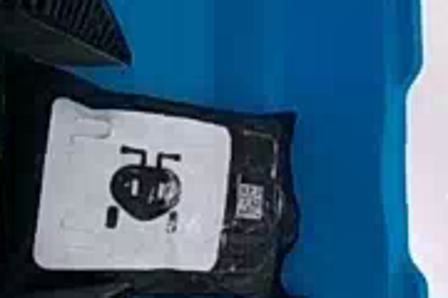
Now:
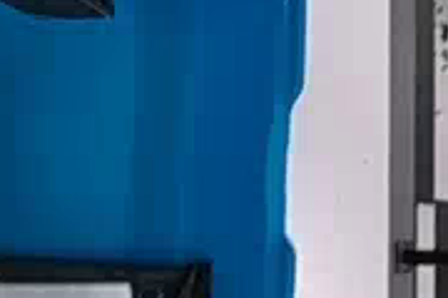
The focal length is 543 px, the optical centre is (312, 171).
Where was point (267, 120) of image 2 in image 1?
[378, 113]
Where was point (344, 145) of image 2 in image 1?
out of view
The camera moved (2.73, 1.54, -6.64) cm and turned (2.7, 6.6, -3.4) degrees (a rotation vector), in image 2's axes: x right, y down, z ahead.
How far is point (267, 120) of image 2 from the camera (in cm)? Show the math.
Match in image 1: (378, 113)
Lens distortion: small
Without the rotation = (378, 113) rotated by (-2.7, -6.6, 3.4) degrees = (318, 141)
Parallax in x = 318 - 267 = 51 px
Pixels from centre = 318 - 312 = 6 px
Depth = (focal length * move right - pixels from centre * move ahead) / parallax = (543 * 2.73 - 6 * (-6.64)) / 51 = (1482.39 - (-39.84)) / 51 = 1522.23 / 51 = 29.8 cm
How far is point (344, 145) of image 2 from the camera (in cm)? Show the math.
Match in image 1: out of view, so can't triangulate
Depth ≈ 43.6 cm
